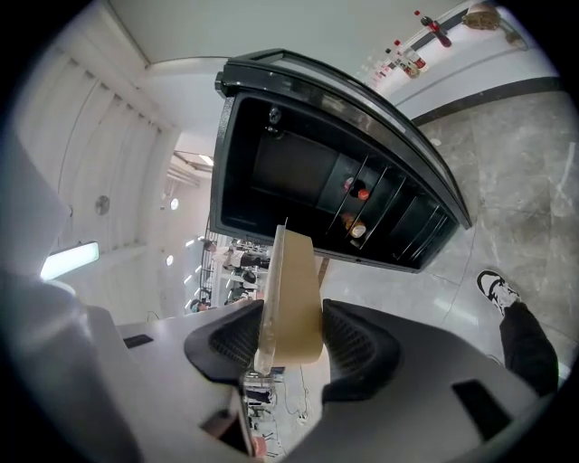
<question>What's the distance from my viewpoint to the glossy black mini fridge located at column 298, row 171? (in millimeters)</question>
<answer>630 millimetres</answer>
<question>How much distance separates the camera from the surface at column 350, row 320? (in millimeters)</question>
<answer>68 millimetres</answer>
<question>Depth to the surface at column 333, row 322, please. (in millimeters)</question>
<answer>83 millimetres</answer>
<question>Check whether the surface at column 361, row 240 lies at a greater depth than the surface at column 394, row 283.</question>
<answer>no</answer>
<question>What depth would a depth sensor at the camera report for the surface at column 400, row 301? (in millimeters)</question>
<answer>785 millimetres</answer>
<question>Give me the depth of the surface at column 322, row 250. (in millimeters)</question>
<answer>479 millimetres</answer>
